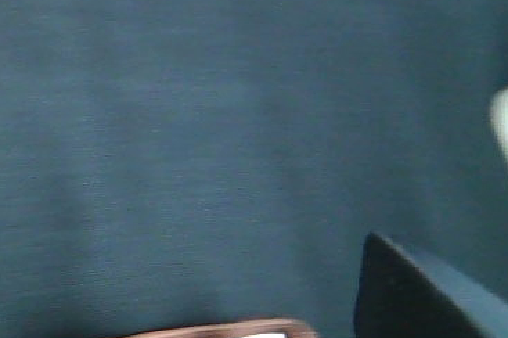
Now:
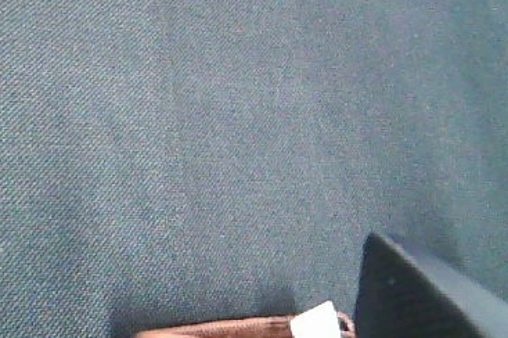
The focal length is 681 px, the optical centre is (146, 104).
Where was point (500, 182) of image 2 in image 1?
[453, 173]
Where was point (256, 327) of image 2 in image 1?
[196, 336]
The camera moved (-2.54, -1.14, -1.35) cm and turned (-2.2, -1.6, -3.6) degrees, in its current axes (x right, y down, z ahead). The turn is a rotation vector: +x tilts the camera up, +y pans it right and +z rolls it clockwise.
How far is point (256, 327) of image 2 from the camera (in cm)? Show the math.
In image 1: (196, 336)
Lens distortion: small
Corrected for the turn = (196, 336) rotated by (2.2, 1.6, 3.6) degrees = (201, 311)
Shift in x = 201 - 256 = -55 px
Pixels from centre = 201 - 146 = 55 px
Depth = (focal length * move right - pixels from centre * move ahead) / shift = (681 * (-2.54) - 55 * (-1.35)) / (-55) = (-1729.74 - (-74.25)) / (-55) = -1655.49 / (-55) = 30.1 cm
